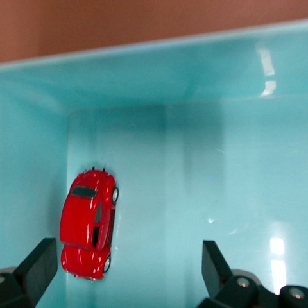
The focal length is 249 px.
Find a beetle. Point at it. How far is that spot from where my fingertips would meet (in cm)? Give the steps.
Where the fingertips would meet: at (131, 245), depth ≈ 16.4 cm
Beetle: at (89, 223), depth ≈ 22.4 cm
Ahead = object depth - fingertip depth = 22.4 - 16.4 = 6.0 cm
Right of the fingertips ≈ -4.2 cm
Down from the fingertips ≈ 0.2 cm
Straight-line distance = sqrt(ahead^2 + right^2 + down^2) = sqrt(6.0^2 + (-4.2)^2 + 0.2^2) = 7.3 cm
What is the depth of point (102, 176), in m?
0.244
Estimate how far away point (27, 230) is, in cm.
21.8
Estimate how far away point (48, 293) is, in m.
0.245
